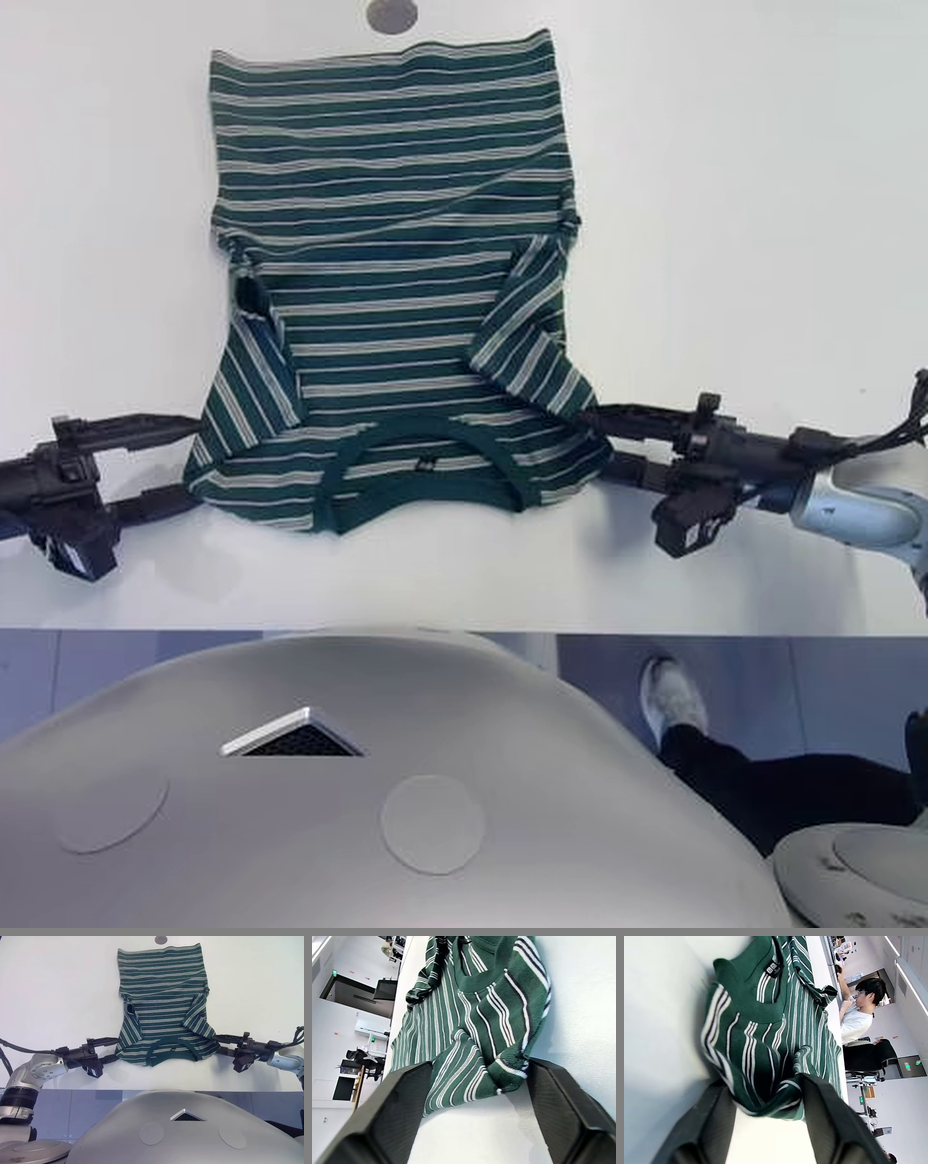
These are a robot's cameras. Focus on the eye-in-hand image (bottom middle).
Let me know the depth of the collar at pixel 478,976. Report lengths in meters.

0.167 m

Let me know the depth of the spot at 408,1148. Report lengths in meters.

0.070 m

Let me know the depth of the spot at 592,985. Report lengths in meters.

0.082 m

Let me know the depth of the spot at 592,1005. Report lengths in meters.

0.080 m

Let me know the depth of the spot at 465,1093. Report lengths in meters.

0.114 m

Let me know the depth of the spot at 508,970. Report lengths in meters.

0.108 m

